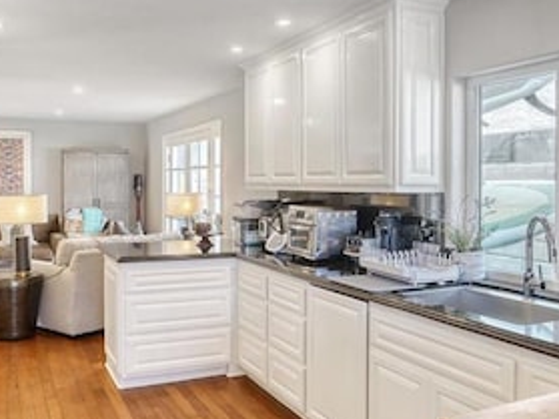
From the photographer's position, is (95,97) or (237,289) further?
(95,97)

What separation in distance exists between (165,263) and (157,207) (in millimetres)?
5774

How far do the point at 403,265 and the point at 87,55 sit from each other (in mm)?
3203

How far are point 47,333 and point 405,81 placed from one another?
4.02 meters

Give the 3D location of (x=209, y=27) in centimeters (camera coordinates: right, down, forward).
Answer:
(-45, -119, 389)

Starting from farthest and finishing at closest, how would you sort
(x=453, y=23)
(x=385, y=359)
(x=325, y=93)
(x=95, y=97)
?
(x=95, y=97)
(x=325, y=93)
(x=453, y=23)
(x=385, y=359)

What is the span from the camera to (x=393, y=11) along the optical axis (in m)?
3.19

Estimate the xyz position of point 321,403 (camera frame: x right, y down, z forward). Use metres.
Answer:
(0.22, 1.00, 3.17)

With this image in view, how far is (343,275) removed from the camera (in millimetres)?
3207

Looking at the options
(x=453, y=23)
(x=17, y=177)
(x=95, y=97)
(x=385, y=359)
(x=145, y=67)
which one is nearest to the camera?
(x=385, y=359)

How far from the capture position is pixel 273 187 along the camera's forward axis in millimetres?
4768

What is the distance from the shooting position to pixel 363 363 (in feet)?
9.23

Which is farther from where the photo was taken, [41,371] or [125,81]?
[125,81]

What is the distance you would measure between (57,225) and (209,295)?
20.4 feet

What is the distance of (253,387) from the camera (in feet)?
13.3

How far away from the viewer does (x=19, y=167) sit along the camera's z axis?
9582mm

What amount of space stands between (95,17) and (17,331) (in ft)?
9.71

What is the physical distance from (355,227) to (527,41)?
1.51 meters

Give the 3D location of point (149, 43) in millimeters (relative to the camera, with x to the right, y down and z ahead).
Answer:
(-945, -1211, 4370)

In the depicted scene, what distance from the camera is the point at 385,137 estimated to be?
3296 mm

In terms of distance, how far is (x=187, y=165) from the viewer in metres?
8.37

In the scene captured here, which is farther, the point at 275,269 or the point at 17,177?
the point at 17,177

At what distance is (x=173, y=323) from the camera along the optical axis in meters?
4.10
